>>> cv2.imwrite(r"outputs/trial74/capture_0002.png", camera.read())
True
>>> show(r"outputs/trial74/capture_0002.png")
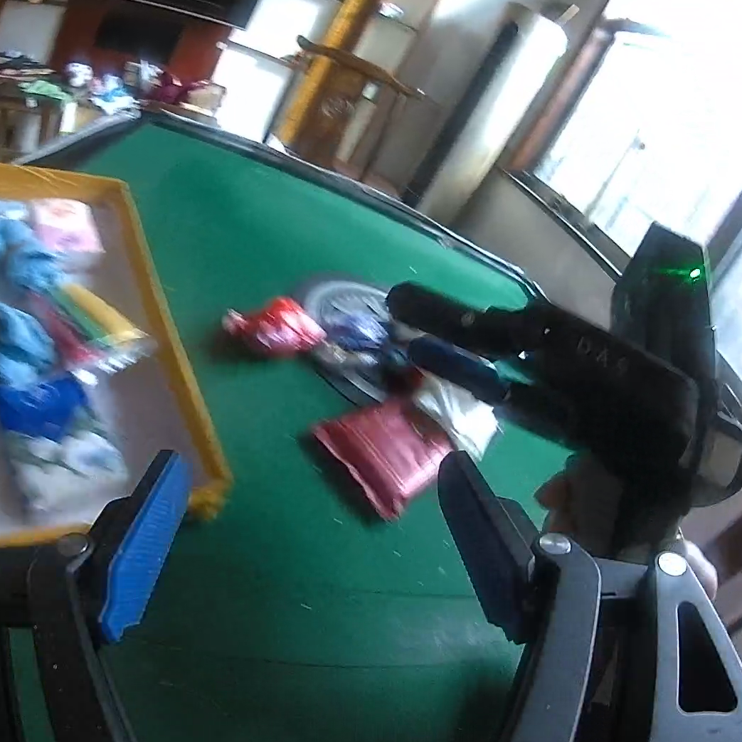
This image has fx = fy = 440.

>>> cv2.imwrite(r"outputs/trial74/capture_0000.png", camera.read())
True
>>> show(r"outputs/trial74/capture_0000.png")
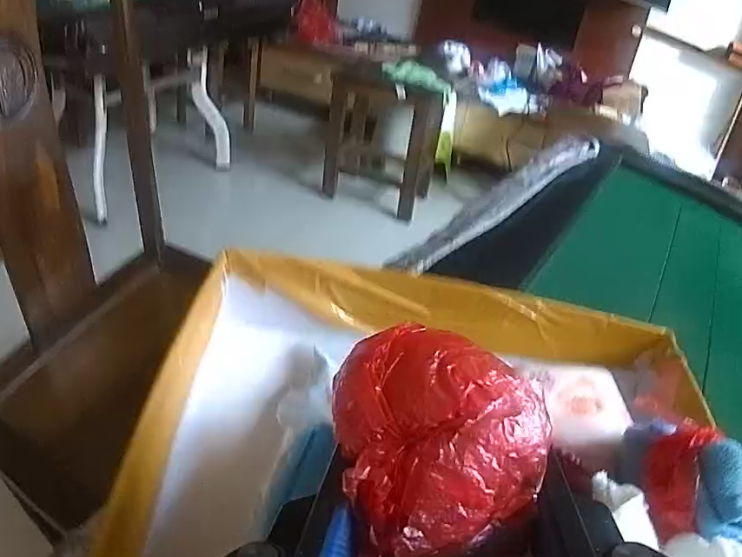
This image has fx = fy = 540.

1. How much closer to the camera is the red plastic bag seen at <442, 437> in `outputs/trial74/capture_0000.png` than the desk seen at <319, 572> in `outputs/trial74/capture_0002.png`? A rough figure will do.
13 centimetres
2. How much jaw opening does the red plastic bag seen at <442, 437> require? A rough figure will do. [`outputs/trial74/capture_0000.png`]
4 centimetres
